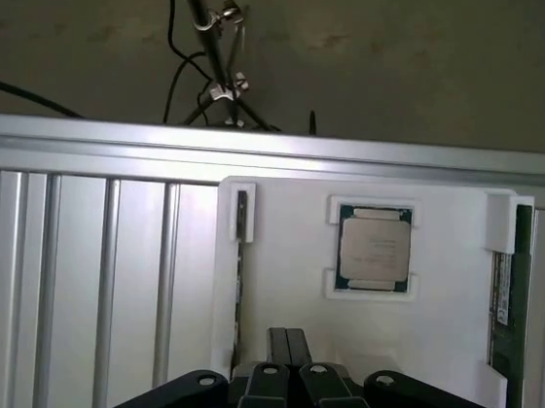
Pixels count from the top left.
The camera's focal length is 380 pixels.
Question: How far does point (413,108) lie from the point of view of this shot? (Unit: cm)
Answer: 114.0 cm

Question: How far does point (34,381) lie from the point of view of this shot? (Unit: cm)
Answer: 25.2 cm

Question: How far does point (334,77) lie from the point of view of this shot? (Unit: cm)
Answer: 113.1 cm

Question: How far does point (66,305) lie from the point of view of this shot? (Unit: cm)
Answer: 25.3 cm

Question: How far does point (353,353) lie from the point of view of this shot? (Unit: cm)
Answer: 24.7 cm

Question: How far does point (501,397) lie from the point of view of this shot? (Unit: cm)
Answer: 23.1 cm

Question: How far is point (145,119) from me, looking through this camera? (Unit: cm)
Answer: 109.2 cm

